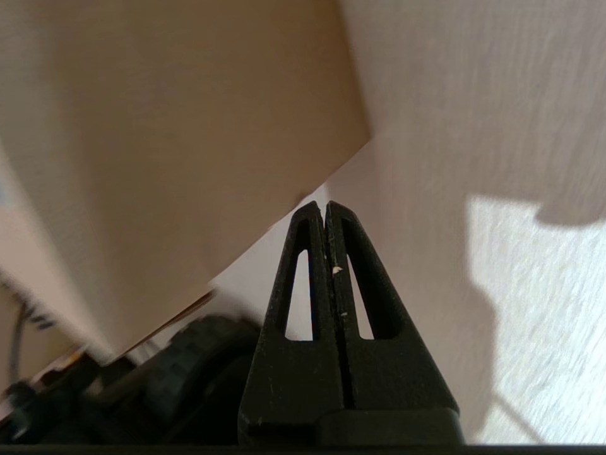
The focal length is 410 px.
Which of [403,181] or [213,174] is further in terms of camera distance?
[403,181]

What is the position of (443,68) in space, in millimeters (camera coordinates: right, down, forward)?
(60, -68, 176)

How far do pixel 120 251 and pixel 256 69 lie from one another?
0.083 metres

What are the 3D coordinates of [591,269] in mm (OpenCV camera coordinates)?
(136, 20, 194)

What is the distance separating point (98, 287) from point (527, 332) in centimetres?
23.4

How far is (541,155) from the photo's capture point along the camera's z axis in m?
0.175

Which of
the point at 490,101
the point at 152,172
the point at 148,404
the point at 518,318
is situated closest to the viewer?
the point at 152,172

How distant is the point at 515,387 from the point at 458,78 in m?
0.216

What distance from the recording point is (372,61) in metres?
0.194

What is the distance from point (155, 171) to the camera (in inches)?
4.88

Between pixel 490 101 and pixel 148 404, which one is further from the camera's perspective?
pixel 148 404

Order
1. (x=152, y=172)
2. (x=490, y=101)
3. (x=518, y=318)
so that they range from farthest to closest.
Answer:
(x=518, y=318) → (x=490, y=101) → (x=152, y=172)

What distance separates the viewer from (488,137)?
0.602 ft

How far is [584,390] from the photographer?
9.60 inches

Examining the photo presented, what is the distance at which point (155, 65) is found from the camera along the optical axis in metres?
0.118

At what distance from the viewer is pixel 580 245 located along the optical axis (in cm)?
19.0

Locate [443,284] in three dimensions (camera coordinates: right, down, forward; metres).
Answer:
(0.089, 0.036, 0.259)

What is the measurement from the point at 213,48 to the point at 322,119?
6.6 centimetres

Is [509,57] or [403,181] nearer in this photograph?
[509,57]

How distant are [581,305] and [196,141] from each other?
0.204 metres

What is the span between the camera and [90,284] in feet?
0.377

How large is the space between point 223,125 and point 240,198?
2.8 centimetres

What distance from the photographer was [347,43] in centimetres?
19.7
